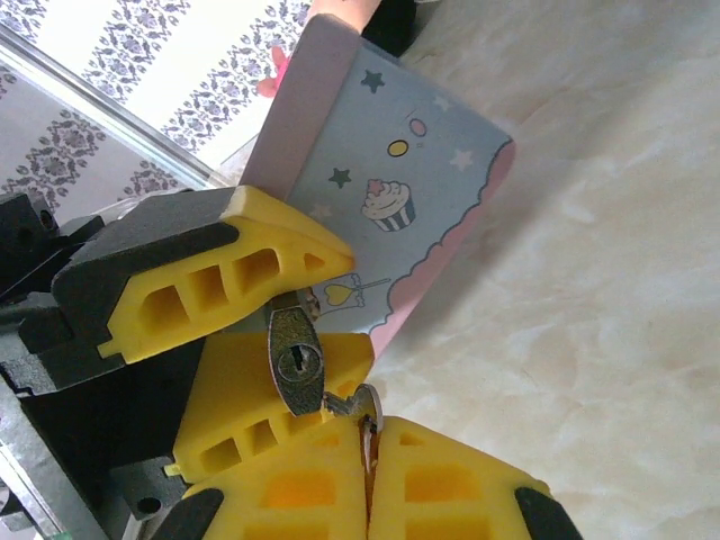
### need distance the padlock at pixel (295, 360) to point (91, 159)
Measure in centimeters. Tell me briefly.
roughly 76.7 cm

### need distance point (656, 354) to point (74, 129)
Measure in centimeters. Tell me briefly.
roughly 83.5 cm

### need distance point (479, 266) to the key at pixel (362, 405)
Measure in centimeters. Tell me briefly.
roughly 14.8 cm

### need distance point (258, 263) to point (47, 353)
Measure in centimeters. Tell me briefly.
roughly 5.0 cm

